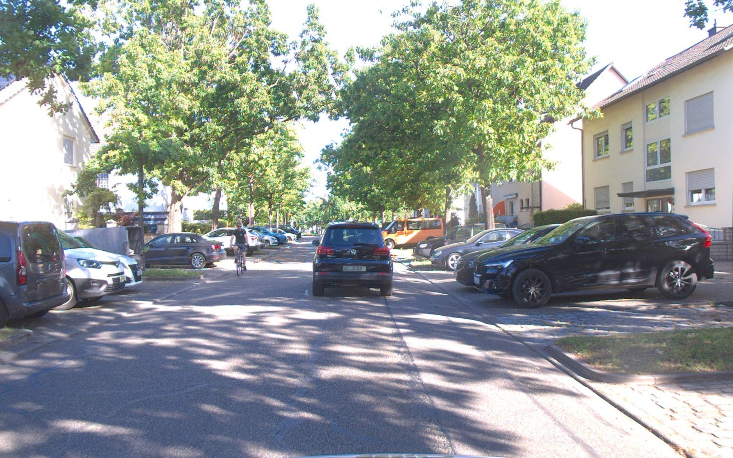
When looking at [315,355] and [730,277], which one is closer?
[315,355]

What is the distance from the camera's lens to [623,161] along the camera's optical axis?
102 feet

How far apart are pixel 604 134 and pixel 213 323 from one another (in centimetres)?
2834

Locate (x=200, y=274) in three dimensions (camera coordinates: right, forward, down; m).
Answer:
(-5.86, 20.95, 1.59)

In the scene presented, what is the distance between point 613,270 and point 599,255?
366mm

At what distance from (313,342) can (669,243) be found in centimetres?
759

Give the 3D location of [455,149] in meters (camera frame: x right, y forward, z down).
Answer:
(3.30, 24.46, -2.88)

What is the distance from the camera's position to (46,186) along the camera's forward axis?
2872 cm

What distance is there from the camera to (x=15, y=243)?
1007 cm

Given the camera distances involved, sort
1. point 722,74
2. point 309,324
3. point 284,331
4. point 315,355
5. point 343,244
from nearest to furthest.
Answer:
point 315,355
point 284,331
point 309,324
point 343,244
point 722,74

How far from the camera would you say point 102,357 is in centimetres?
777

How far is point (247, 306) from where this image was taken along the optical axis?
41.1 feet

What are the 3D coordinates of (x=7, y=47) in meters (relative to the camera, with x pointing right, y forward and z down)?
(-4.29, 7.24, -1.99)

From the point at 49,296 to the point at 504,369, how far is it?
26.4 ft

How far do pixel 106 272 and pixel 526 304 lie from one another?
8646 millimetres

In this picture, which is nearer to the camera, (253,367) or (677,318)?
(253,367)

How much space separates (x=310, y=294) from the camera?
46.8 feet

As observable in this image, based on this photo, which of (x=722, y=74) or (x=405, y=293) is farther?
(x=722, y=74)

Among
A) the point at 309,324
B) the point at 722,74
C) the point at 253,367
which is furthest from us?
the point at 722,74

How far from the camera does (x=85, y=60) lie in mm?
8785

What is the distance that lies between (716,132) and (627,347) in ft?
63.4

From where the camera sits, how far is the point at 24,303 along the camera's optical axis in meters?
10.0

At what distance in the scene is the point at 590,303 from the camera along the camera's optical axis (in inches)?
462
